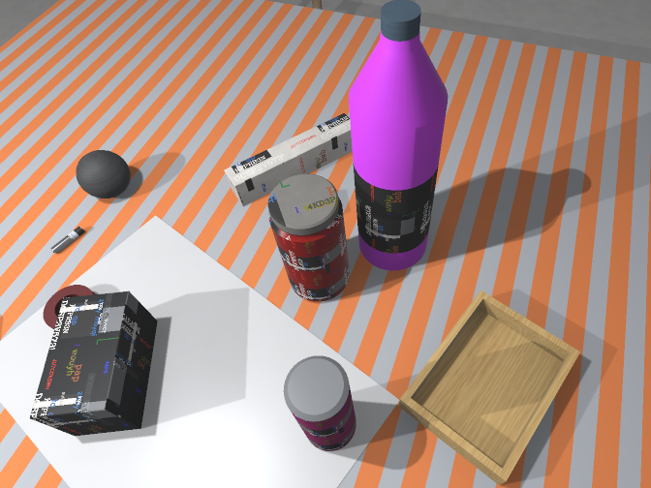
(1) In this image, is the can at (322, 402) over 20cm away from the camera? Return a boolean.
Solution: true
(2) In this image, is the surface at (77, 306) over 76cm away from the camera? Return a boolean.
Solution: false
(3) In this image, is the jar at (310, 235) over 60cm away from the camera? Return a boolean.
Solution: false
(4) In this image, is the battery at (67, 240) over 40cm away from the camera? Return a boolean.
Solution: true
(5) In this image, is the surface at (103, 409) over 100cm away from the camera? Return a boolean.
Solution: false
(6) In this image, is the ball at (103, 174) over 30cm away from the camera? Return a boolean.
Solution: true
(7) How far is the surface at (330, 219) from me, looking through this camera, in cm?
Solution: Estimated at 45.1cm.
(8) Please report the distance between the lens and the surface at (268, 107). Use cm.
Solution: Close to 77.3cm.
